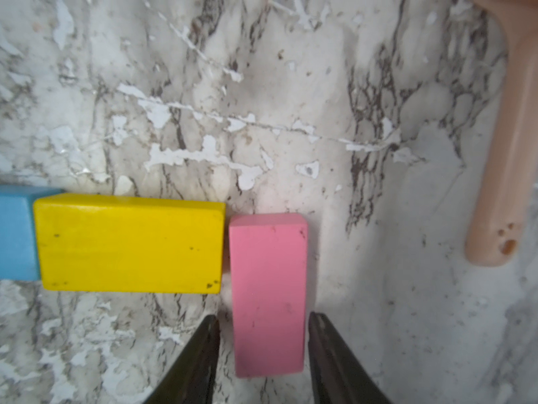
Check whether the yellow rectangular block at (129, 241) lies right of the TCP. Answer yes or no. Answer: no
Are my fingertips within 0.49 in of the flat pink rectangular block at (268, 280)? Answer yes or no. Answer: no
